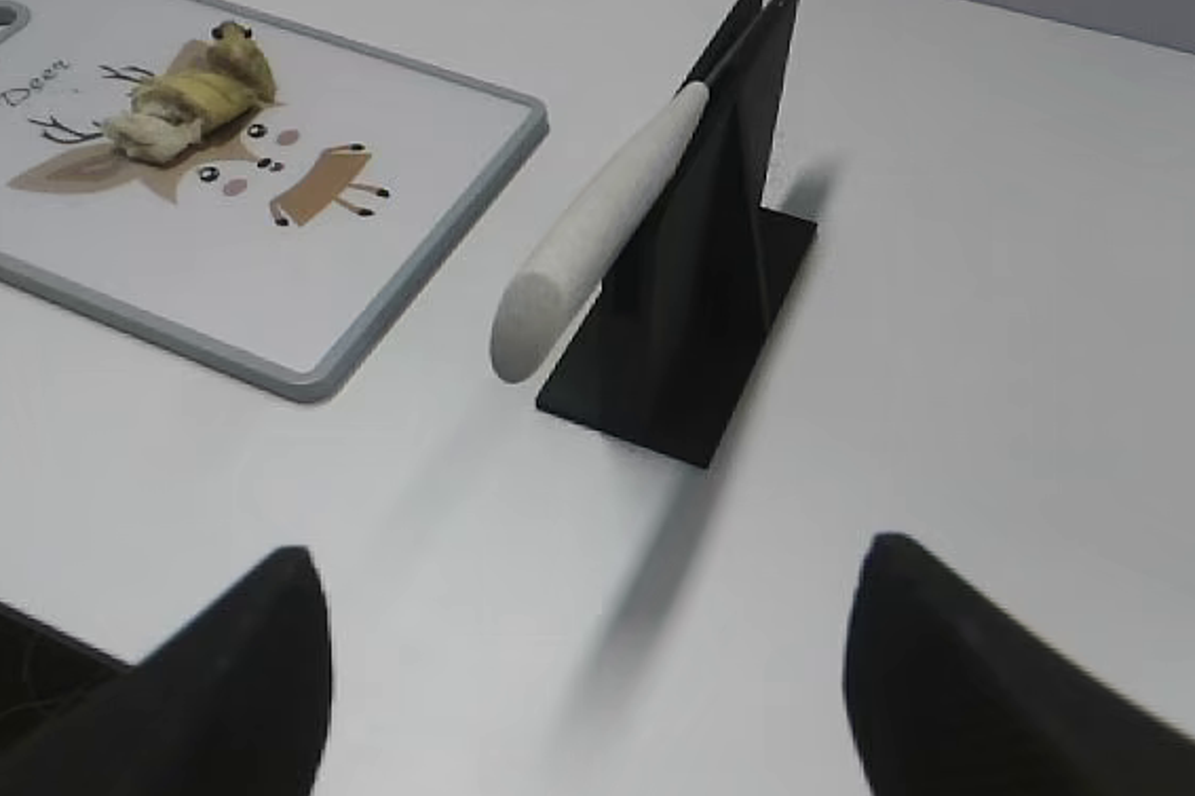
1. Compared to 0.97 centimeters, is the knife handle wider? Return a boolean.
True
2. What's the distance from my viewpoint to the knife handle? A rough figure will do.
About 29 centimeters from the camera.
